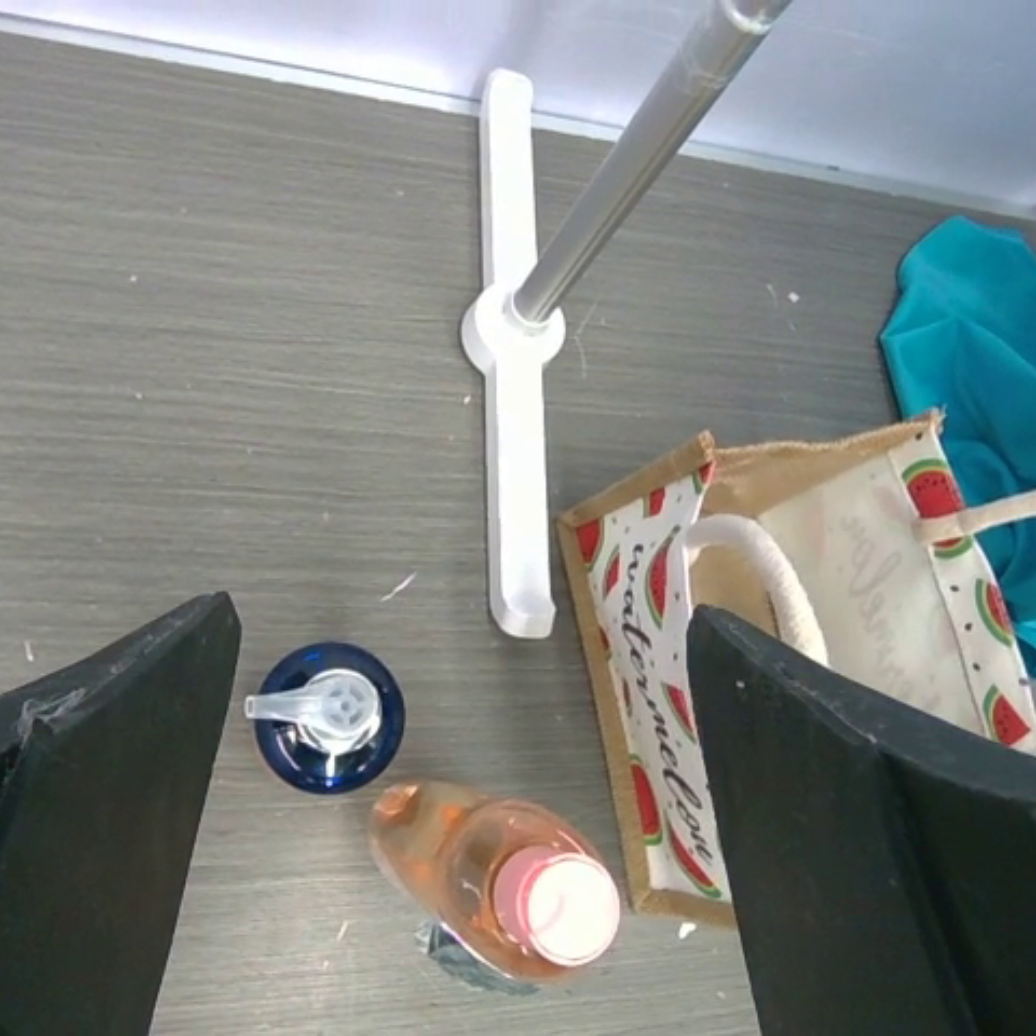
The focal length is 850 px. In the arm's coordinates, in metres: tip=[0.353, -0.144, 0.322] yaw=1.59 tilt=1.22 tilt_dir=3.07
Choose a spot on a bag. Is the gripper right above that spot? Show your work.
Bag: pixel (849, 555)
Where the gripper would land: (357, 705)
Error right in the picture ~ 0.272 m
Error up in the picture ~ 0.099 m
Picture right, in the arm's axes = (cos(yaw), sin(yaw)) = (cos(1.59), sin(1.59)) = (-0.019, 1.000)
Picture up, in the arm's axes = (-sin(yaw), cos(yaw)) = (-1.000, -0.019)
Move = error right * picture right + error up * picture up = 0.272 * (-0.019, 1.000) + 0.099 * (-1.000, -0.019) = (-0.104, 0.270) m
Goal = tip + move = (0.353, -0.144) + (-0.104, 0.270) = (0.249, 0.126) m
Distance to move = sqrt((-0.104)**2 + 0.270**2) = 0.289 m
Lined up (within 0.02 m)? 0.289 >= 0.02, so no
